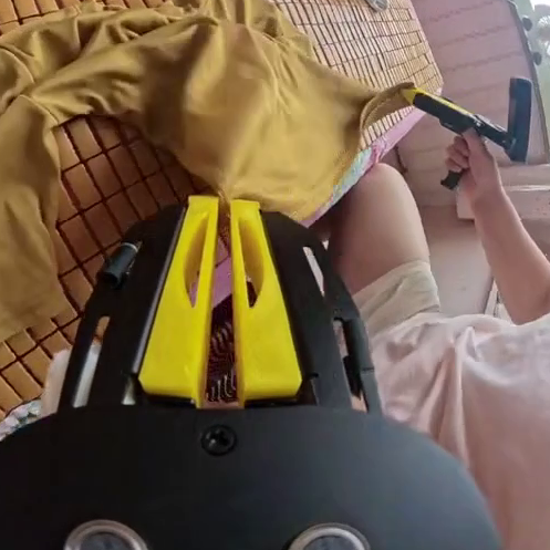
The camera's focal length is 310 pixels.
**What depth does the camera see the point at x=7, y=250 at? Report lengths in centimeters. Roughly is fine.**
19 cm

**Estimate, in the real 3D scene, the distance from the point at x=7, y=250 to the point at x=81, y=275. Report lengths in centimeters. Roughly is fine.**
7 cm

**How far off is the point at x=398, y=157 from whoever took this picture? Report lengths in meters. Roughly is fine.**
1.82 m

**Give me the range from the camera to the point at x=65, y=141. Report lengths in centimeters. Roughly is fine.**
21 cm

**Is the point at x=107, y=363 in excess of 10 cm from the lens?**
Nope

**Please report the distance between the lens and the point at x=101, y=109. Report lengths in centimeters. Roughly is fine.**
22 cm

